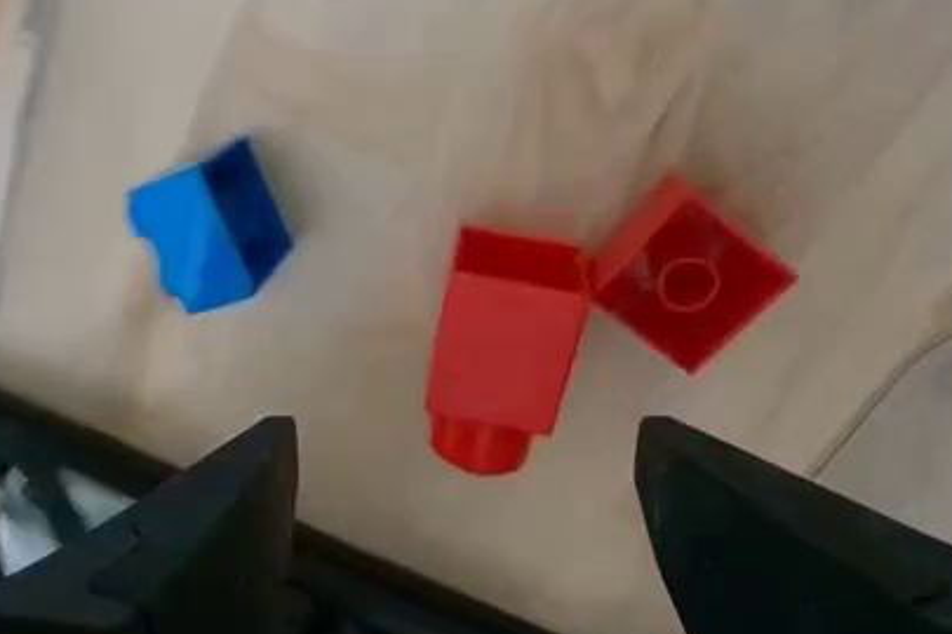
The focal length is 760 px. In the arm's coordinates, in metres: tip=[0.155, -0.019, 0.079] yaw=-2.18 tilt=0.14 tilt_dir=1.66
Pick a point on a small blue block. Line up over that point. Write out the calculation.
Small blue block: pixel (212, 226)
Going straight down, the gripper lands at: (471, 289)
Offset right in the image: about -0.057 m
Offset up in the image: about 0.012 m
Image right, in the arm's axes = (cos(yaw), sin(yaw)) = (cos(-2.18), sin(-2.18)) = (-0.572, -0.820)
Image up, in the arm's axes = (-sin(yaw), cos(yaw)) = (0.820, -0.572)
Move = offset right * image right + offset up * image up = -0.057 * (-0.572, -0.820) + 0.012 * (0.820, -0.572) = (0.042, 0.040) m
Goal = tip + move = (0.155, -0.019) + (0.042, 0.040) = (0.197, 0.021) m
Distance to move = sqrt(0.042^2 + 0.040^2) = 0.058 m
Lined up to begin with (within 0.02 m)? 0.058 >= 0.02, so no
